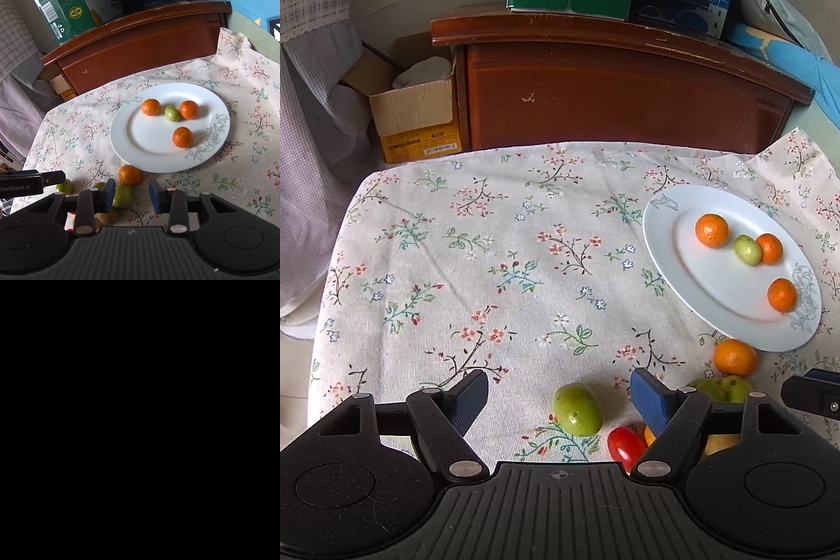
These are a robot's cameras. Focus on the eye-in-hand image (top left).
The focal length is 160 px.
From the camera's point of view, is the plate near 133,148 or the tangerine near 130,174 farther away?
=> the plate
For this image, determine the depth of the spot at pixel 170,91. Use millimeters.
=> 313 millimeters
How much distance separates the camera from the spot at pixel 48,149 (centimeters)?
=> 34.3 centimeters
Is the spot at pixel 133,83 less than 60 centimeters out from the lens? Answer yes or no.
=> yes
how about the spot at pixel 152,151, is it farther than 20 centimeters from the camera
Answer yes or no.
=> yes
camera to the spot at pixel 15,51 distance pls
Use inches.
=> 15.7 inches
